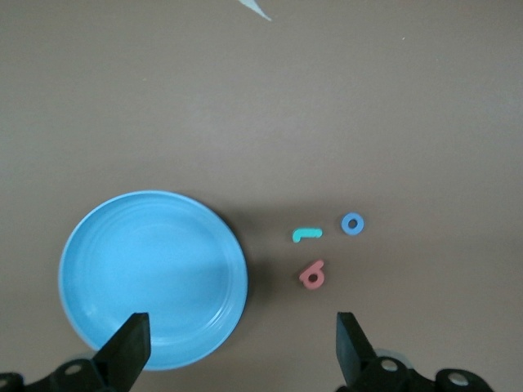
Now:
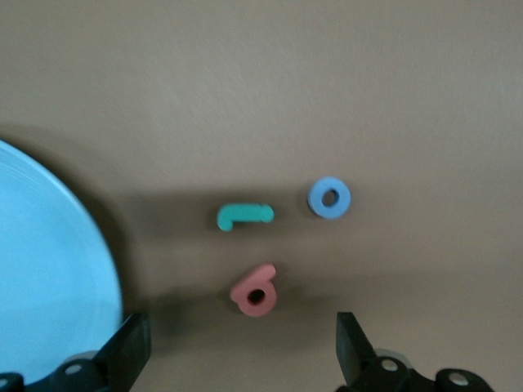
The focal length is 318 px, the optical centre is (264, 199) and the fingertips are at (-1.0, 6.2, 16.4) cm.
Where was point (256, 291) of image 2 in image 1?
[313, 275]
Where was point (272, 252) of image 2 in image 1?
[321, 253]
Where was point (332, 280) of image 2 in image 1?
[355, 269]
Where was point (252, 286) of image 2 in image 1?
[310, 272]
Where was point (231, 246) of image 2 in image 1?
[299, 249]
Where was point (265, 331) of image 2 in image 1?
[318, 298]
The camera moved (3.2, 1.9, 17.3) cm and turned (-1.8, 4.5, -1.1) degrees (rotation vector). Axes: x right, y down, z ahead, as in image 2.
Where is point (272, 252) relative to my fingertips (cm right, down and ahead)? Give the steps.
Same point in image 1: (321, 253)
Lens distortion: small, but the shift is too small to rely on once the turn is undone
Estimated depth ≈ 20.1 cm
Right of the camera = (x - centre x) × depth / focal length = (272 - 264) × 20.1 / 318 = 0.5 cm
Down from the camera = (y - centre y) × depth / focal length = (252 - 199) × 20.1 / 318 = 3.4 cm
Offset = (right, down, depth) - fingertips = (0.5, 3.4, 20.1) - (-1.0, 6.2, 16.4) = (1.5, -2.8, 3.7) cm
Between the fingers? no
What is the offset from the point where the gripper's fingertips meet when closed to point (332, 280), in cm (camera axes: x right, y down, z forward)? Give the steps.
Same point in image 1: (355, 269)
Lens distortion: small
Corrected for the turn = (355, 269) rotated by (1.8, -4.5, 1.1) degrees = (327, 259)
Parallax in y = 259 - 280 = -21 px
Pixels from centre = 259 - 199 = 60 px
Depth = (focal length × move down - pixels from centre × move ahead) / parallax = (318 × 1.9 - 60 × 17.3) / (-21) = (604.2 - 1038) / (-21) = -433.8 / (-21) = 20.7 cm
Right of the camera = (x - centre x) × depth / focal length = (332 - 264) × 20.7 / 318 = 4.4 cm
Down from the camera = (y - centre y) × depth / focal length = (280 - 199) × 20.7 / 318 = 5.3 cm
Offset = (right, down, depth) - fingertips = (4.4, 5.3, 20.7) - (-1.0, 6.2, 16.4) = (5.4, -0.9, 4.3) cm
Between the fingers? no
